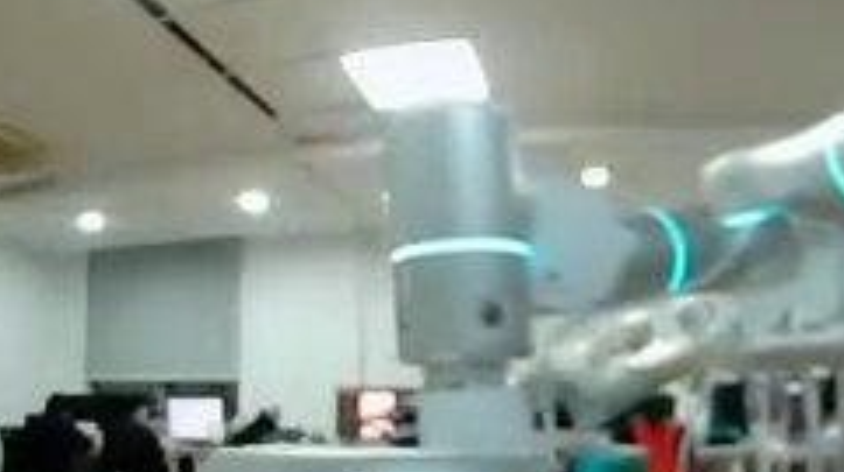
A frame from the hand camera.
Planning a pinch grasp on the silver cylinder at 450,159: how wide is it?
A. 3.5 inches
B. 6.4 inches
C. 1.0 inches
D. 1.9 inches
A
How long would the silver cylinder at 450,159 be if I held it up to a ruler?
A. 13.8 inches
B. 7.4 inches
B
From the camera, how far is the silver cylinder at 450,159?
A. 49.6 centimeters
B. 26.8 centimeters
A
